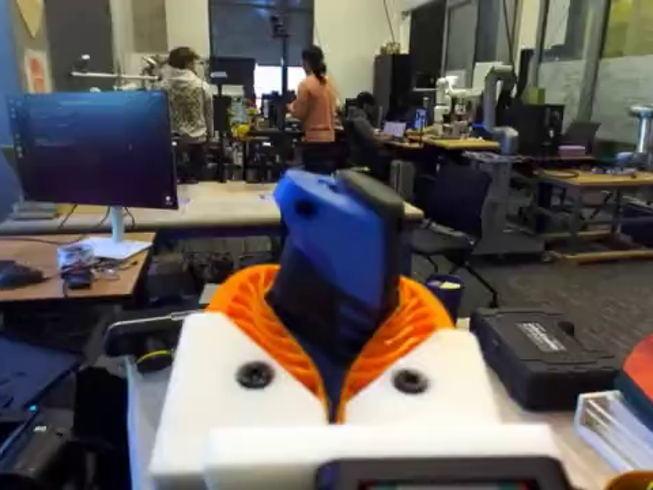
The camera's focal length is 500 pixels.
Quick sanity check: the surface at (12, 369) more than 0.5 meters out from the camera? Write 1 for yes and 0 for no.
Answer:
1
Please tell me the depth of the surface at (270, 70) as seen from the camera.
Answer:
6.34 meters
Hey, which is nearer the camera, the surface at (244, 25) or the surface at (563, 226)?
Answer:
the surface at (563, 226)
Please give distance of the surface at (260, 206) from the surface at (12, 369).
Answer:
1.72 meters
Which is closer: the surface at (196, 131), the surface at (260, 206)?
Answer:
the surface at (260, 206)
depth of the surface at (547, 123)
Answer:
4.47 meters
